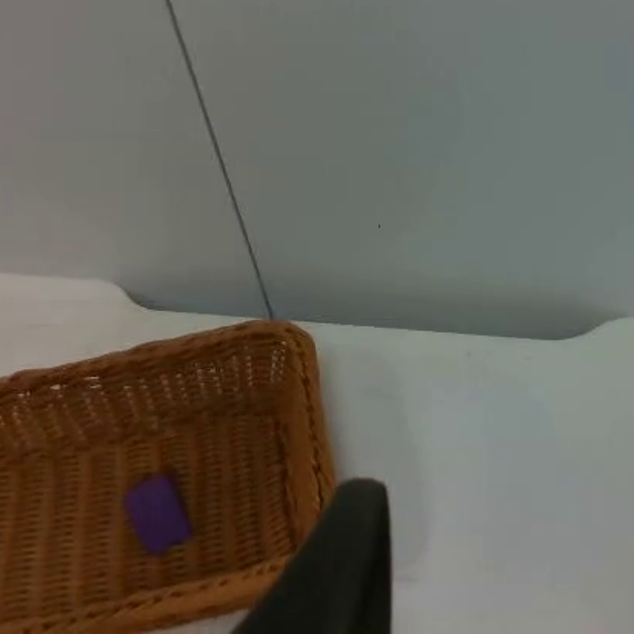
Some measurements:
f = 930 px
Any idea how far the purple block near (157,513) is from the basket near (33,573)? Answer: I'd say 9.0 centimetres.
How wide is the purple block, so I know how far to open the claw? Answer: Probably around 3.2 centimetres.
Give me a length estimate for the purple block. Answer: Probably 4.7 centimetres.
